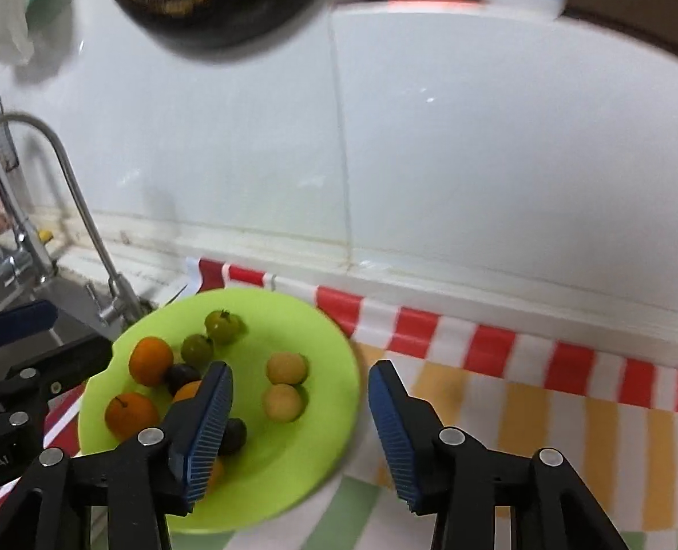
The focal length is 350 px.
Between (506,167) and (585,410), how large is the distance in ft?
0.63

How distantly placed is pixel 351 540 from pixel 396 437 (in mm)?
135

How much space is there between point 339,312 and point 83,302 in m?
0.34

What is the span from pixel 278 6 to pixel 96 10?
9.13 inches

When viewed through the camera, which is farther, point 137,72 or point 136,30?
point 137,72

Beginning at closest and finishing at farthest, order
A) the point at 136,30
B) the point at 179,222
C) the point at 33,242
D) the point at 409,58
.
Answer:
the point at 409,58
the point at 136,30
the point at 179,222
the point at 33,242

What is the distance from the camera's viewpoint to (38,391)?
0.277ft

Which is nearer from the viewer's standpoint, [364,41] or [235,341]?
[364,41]

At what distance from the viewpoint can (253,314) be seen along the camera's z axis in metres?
0.30

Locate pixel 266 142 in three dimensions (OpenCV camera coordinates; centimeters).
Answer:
(-5.6, -10.6, 26.4)

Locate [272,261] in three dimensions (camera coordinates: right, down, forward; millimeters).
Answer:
(-61, -12, 320)

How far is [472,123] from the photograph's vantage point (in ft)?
0.65

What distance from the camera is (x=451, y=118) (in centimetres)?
20.3

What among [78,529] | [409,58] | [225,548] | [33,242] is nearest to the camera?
[78,529]

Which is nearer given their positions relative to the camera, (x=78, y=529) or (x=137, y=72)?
(x=78, y=529)

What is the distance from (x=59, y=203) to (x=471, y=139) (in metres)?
0.62

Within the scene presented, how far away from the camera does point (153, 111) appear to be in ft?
0.92

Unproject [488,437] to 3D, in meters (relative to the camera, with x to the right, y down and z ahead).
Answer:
(0.106, 0.111, 0.210)

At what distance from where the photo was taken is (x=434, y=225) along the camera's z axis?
25.5cm

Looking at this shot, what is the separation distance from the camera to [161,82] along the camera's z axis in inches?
10.12

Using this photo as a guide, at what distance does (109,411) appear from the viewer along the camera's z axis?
192 mm

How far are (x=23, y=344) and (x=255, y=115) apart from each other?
0.42 metres

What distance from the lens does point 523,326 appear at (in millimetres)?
253
